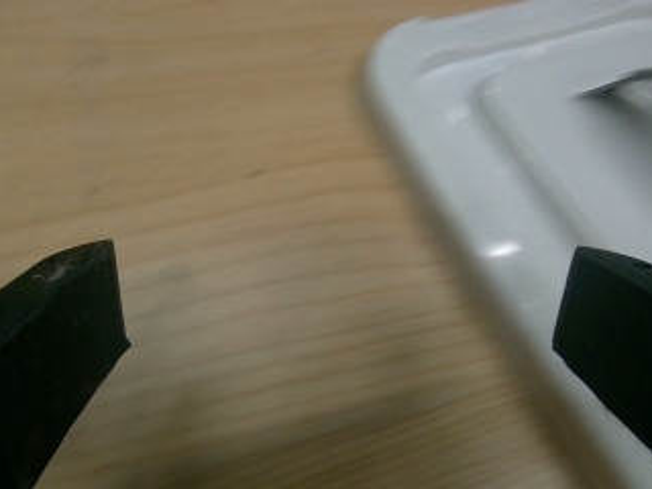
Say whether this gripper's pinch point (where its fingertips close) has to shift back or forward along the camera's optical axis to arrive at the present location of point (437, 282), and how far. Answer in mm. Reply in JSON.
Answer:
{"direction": "forward", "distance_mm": 22}

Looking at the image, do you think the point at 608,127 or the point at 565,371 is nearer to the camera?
the point at 565,371

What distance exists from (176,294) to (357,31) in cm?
13.7

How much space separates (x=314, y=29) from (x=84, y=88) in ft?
0.319

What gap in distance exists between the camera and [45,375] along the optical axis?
6.1cm

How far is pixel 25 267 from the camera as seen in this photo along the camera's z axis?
0.413ft

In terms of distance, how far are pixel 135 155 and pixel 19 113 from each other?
5.0 centimetres

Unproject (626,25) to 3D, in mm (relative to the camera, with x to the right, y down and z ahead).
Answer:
(136, -99, 208)

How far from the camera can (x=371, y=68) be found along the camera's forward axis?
0.593 ft

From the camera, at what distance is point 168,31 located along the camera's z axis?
7.18 inches

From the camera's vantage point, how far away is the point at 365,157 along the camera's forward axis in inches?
6.19

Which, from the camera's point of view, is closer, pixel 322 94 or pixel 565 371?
pixel 565 371

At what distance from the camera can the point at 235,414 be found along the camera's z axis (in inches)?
4.42

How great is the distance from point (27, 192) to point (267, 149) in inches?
3.18

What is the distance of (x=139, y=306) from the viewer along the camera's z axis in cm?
12.4

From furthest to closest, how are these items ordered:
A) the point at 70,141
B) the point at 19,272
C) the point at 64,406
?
the point at 70,141, the point at 19,272, the point at 64,406

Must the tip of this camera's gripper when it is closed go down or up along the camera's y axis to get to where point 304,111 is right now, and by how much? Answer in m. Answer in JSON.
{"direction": "up", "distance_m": 0.058}

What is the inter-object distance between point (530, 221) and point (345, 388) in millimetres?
84

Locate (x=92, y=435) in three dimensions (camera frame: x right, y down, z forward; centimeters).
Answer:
(-5.9, 4.8, 10.7)

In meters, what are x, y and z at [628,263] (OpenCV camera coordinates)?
(0.051, 0.003, 0.077)

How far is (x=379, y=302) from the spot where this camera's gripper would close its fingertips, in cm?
2.4

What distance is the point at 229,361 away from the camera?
0.389 feet

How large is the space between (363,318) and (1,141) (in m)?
0.139

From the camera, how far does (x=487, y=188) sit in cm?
15.5

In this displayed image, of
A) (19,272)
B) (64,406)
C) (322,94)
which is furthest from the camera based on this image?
(322,94)

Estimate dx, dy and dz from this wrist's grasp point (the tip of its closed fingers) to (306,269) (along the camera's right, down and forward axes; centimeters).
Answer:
(-0.8, 0.0, 2.0)
